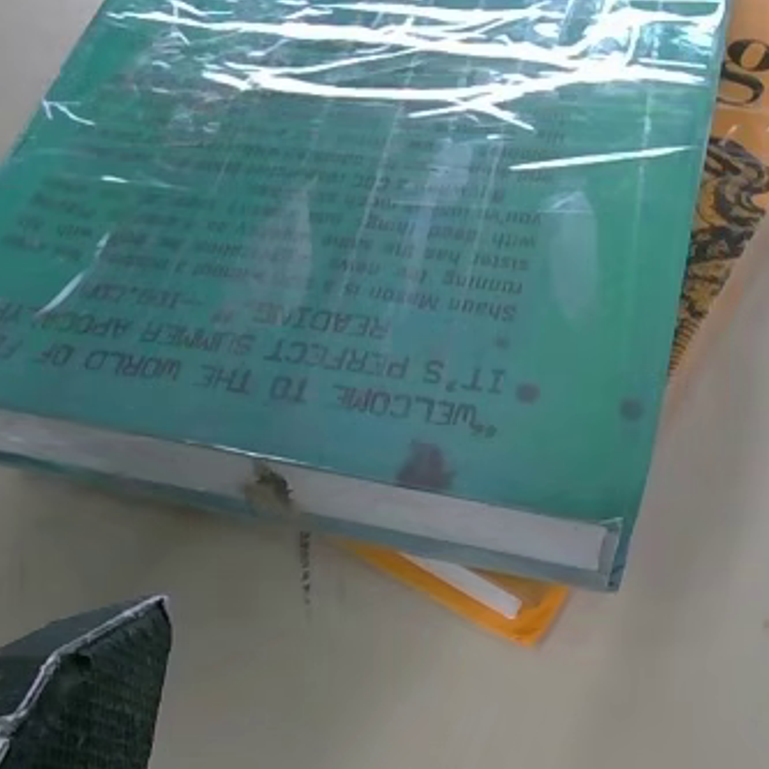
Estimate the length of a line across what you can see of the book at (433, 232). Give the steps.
Real span ≈ 13.7 cm
Opposite edges: (10, 155), (680, 278)
Apparent span = √((680 - 10)² + (278 - 155)²) = 681 px
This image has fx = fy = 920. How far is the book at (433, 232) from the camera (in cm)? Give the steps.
Distance from the camera = focal length · real span / apparent span = 920 · 13.7 / 681 = 18.5 cm
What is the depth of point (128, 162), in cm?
18.3
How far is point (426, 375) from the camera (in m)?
0.16
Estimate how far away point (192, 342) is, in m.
0.16
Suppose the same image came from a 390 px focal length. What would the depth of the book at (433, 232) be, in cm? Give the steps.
Distance from the camera = focal length · real span / apparent span = 390 · 13.7 / 681 = 7.8 cm
